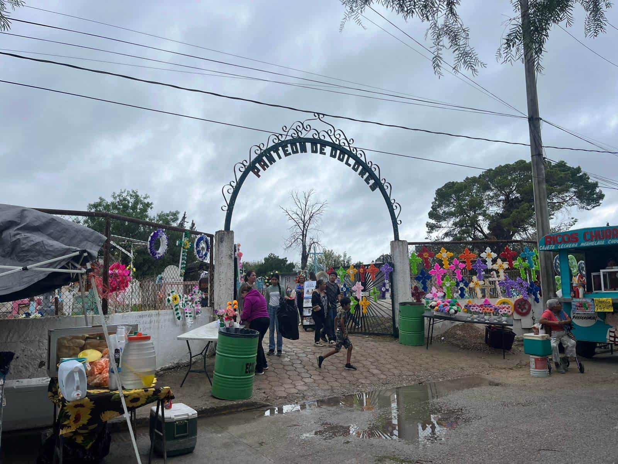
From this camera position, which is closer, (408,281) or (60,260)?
(60,260)

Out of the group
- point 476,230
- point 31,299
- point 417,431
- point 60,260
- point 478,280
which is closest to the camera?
point 60,260

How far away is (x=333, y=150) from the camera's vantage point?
1210cm

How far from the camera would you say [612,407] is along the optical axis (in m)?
6.16

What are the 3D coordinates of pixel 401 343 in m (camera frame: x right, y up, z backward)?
(2.25, -2.69, -11.33)

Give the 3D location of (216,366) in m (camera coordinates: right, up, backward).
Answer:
(-1.36, -1.98, -6.88)

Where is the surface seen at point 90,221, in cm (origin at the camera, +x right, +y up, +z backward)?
(-400, 19, -855)

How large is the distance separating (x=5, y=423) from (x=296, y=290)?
10.2 metres

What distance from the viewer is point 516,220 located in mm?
30125

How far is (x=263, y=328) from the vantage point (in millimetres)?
8125

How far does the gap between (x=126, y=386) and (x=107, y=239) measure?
3351 millimetres

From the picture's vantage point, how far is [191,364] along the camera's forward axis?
8.50 m

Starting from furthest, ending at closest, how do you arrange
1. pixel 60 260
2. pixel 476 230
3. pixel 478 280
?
1. pixel 476 230
2. pixel 478 280
3. pixel 60 260

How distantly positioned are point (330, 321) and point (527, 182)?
25561mm

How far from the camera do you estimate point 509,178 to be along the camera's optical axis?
32250 millimetres

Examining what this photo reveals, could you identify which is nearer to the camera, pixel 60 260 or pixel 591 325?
pixel 60 260

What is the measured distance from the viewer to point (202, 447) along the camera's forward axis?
5.11m

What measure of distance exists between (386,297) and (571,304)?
438cm

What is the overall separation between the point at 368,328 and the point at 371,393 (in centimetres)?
525

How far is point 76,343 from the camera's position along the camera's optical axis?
4.81 metres

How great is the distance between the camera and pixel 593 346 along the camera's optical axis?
9992mm

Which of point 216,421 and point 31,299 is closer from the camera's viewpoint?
point 216,421

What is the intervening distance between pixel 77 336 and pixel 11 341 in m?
1.75
